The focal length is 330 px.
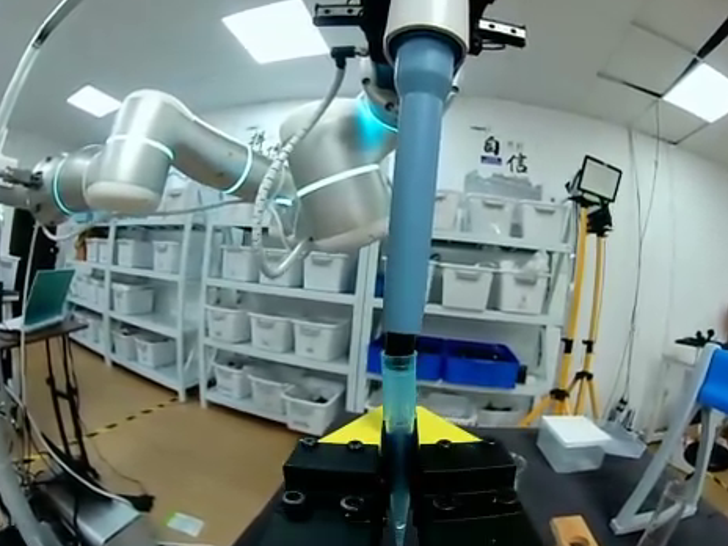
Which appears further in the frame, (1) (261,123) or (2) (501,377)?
(1) (261,123)

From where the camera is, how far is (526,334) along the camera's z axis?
2.136m

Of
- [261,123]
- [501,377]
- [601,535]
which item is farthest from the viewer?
[261,123]

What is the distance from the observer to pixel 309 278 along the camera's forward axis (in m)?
2.020

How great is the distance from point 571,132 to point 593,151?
9.35 inches

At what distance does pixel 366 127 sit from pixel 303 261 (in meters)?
1.796

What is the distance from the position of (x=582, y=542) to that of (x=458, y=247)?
82.59 inches

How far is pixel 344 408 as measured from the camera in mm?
2005

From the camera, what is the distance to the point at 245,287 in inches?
81.55

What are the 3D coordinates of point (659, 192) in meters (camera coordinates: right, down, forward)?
(2.465, -0.742, 1.907)

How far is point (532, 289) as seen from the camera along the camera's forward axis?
1606mm

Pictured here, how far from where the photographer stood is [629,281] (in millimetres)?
1938

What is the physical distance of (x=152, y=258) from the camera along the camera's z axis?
265.3 centimetres

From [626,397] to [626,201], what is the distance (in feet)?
5.192

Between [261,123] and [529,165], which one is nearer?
[529,165]

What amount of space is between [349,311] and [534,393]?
1382mm

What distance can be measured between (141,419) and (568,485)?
93.33 inches

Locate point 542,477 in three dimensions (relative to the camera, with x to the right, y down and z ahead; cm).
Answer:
(29.1, 34.5, 41.8)

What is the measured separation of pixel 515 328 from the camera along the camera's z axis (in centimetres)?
216.2

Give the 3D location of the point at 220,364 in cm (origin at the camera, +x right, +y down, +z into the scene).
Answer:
(-108.3, 66.1, 223.7)

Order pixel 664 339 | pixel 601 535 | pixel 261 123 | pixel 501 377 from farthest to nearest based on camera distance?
pixel 261 123 → pixel 664 339 → pixel 501 377 → pixel 601 535

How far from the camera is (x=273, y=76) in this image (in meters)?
2.375

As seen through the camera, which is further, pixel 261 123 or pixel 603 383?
pixel 261 123
